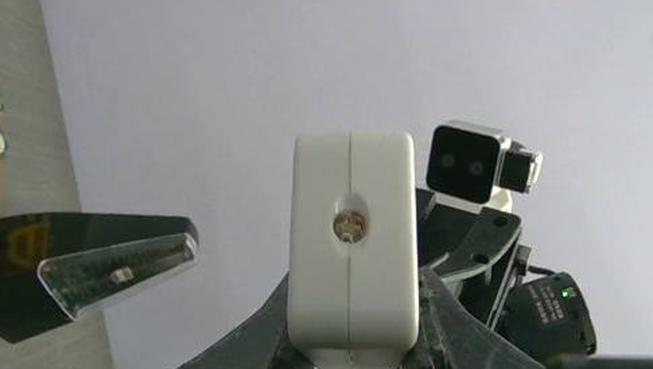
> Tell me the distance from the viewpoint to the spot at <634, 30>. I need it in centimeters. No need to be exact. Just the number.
87
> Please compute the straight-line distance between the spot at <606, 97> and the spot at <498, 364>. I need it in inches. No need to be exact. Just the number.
36
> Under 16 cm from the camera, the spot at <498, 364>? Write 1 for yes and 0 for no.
1
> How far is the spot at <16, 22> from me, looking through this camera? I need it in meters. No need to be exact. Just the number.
0.77
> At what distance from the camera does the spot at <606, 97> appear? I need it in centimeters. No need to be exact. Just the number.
87
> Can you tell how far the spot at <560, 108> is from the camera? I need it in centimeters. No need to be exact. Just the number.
87
